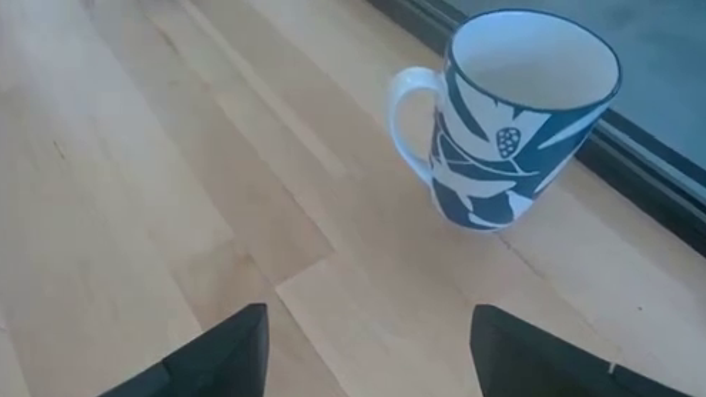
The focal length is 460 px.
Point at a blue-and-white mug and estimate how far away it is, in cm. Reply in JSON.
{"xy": [524, 87], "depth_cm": 27.6}
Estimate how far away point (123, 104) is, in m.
0.372
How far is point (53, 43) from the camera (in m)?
0.418
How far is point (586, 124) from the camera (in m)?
0.224
